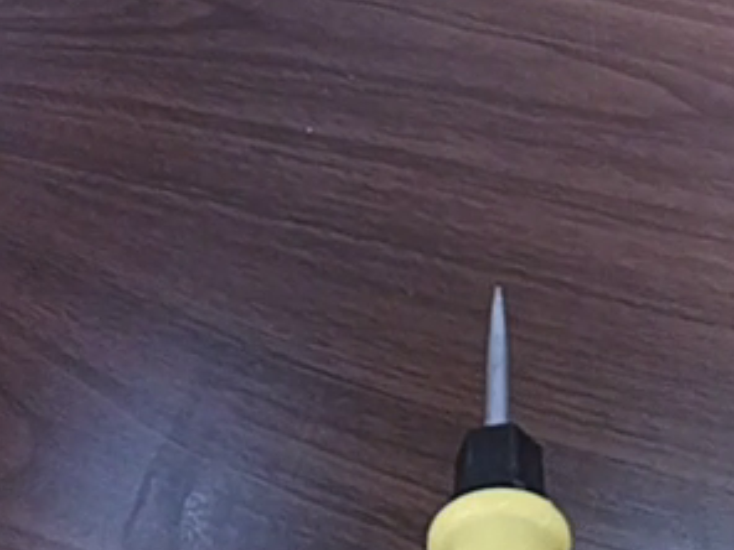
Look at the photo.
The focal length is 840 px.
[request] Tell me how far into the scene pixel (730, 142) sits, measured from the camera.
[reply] I'd estimate 264 mm.
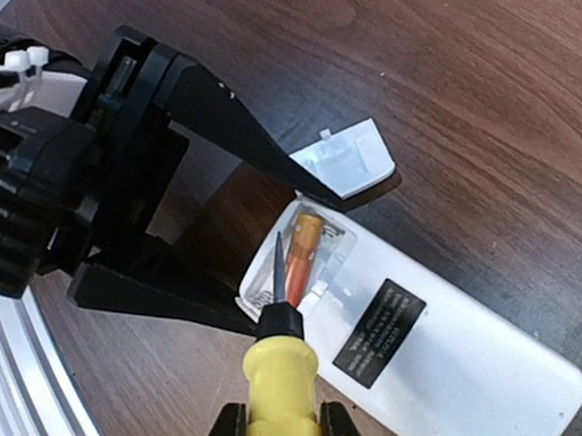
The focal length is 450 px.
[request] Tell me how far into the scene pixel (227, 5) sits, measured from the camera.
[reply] I'd estimate 283 mm.
